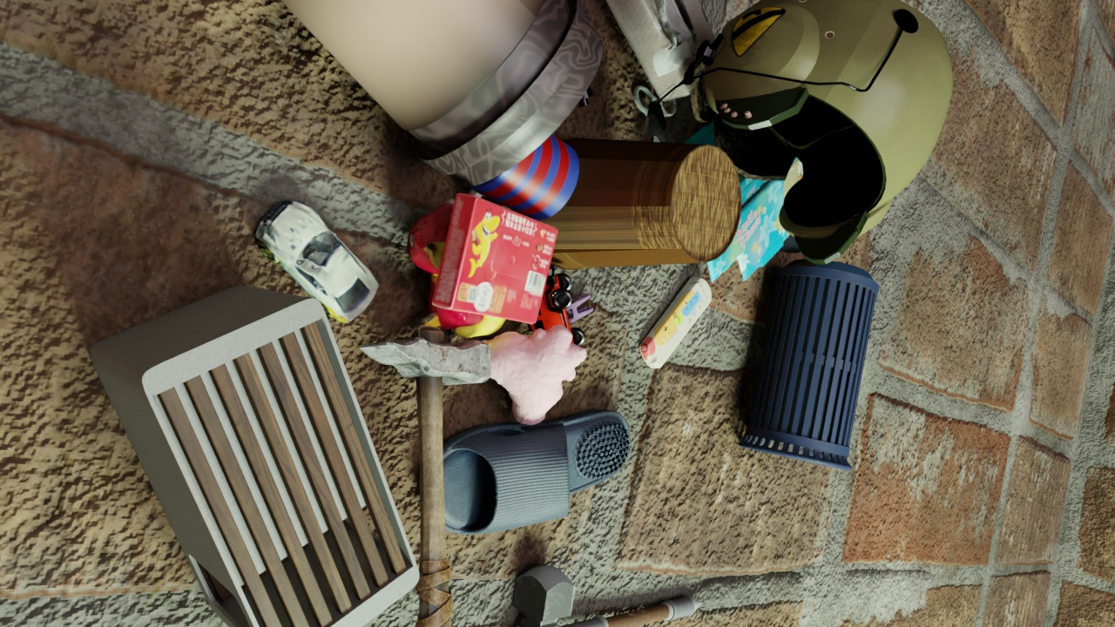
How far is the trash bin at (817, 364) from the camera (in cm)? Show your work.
Edges: (832, 262), (800, 459)
Actual size parallel to the image plane ≈ 25.7 cm
Apparent size = √((832 − 800)² + (459 − 262)²) = 200 px
Focal length ≈ 800 px
Depth = focal length × actual size / apparent size = 800 × 25.7 / 200 = 102.8 cm
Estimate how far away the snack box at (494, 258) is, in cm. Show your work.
Edges: (507, 207), (483, 315)
Actual size parallel to the image plane ≈ 9.1 cm
Apparent size = √((507 − 483)² + (315 − 207)²) = 111 px
Depth = focal length × actual size / apparent size = 800 × 9.1 / 111 = 65.6 cm
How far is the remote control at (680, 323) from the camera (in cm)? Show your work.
Edges: (707, 281), (645, 363)
Actual size parallel to the image plane ≈ 11.8 cm
Apparent size = √((707 − 645)² + (363 − 281)²) = 103 px
Depth = focal length × actual size / apparent size = 800 × 11.8 / 103 = 91.7 cm
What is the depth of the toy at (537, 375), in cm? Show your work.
Edges: (489, 353), (587, 353)
Actual size parallel to the image plane ≈ 9.0 cm
Apparent size = 587 − 489 = 98 px
Depth = focal length × actual size / apparent size = 800 × 9.0 / 98 = 73.5 cm
